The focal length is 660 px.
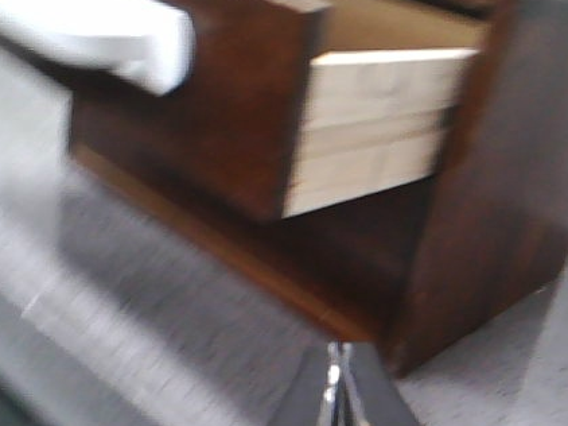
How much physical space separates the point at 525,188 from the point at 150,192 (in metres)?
0.260

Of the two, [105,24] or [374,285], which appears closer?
[105,24]

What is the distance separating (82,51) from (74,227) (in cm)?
21.8

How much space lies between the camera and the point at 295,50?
0.722 ft

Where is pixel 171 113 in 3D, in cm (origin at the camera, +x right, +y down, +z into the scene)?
(-4.6, -4.1, 27.6)

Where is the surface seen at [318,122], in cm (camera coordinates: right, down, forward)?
(1.3, -3.3, 23.9)

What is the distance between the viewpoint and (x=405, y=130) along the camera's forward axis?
0.285 meters

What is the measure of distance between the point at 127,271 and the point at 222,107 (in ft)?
0.640

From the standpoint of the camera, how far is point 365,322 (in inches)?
14.28

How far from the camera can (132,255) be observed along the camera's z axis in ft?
1.428

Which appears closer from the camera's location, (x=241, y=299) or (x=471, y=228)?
(x=471, y=228)

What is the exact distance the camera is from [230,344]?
364 millimetres

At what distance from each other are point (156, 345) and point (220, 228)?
104 mm

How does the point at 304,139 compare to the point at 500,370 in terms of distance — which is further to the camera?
the point at 500,370

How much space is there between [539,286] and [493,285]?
10.0 cm

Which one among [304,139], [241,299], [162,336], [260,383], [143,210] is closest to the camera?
[304,139]

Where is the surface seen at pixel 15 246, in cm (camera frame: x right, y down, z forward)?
(-16.4, 2.0, 42.4)

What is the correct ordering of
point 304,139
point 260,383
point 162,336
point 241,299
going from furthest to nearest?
point 241,299
point 162,336
point 260,383
point 304,139

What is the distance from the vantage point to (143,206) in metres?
0.489

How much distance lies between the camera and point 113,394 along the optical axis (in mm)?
331

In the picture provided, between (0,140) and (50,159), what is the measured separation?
51mm

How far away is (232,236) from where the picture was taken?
42.9 centimetres

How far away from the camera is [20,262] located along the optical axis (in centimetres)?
40.9
